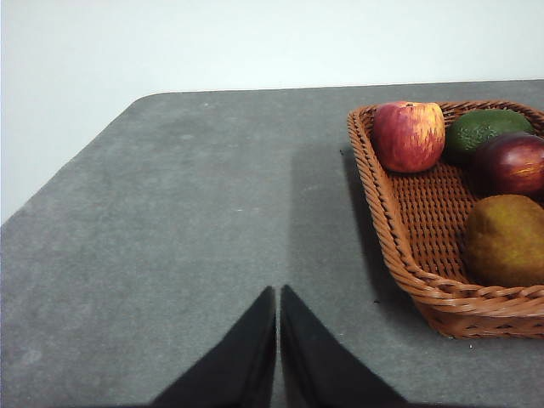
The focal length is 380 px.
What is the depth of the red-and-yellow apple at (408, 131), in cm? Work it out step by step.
Actual span ≈ 6.7 cm
Opposite edges: (408, 102), (408, 172)
Apparent span = 172 - 102 = 70 px
Depth = focal length · actual span / apparent span = 380 · 6.7 / 70 = 36.4 cm
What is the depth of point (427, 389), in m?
0.217
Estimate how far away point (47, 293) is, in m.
0.292
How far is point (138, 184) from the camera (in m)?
0.426
